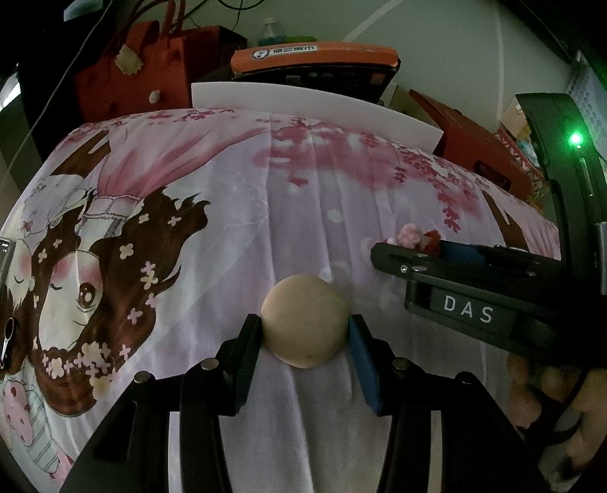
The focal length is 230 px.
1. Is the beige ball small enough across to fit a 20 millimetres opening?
No.
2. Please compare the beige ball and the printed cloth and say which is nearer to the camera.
beige ball
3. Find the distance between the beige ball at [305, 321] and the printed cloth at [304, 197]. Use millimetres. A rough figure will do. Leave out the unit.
109
